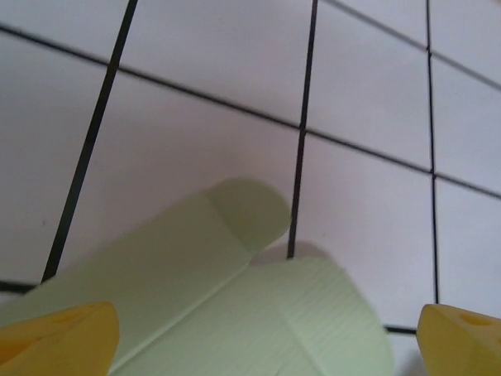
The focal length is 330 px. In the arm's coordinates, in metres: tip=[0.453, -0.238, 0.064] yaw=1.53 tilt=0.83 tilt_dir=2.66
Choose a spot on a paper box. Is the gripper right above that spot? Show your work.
Paper box: pixel (248, 331)
Where the gripper would land: (213, 309)
Offset right in the picture: about 0.016 m
Offset up in the picture: about -0.010 m
Picture right, in the arm's axes = (cos(yaw), sin(yaw)) = (cos(1.53), sin(1.53)) = (0.041, 0.999)
Picture up, in the arm's axes = (-sin(yaw), cos(yaw)) = (-0.999, 0.041)
Move = offset right * picture right + offset up * picture up = 0.016 * (0.041, 0.999) + (-0.010) * (-0.999, 0.041) = (0.011, 0.016) m
New position = tip + move = (0.453, -0.238) + (0.011, 0.016) = (0.464, -0.222) m
Distance to move = sqrt(0.011^2 + 0.016^2) = 0.019 m
Lined up (within 0.02 m)? 0.019 < 0.02, so yes
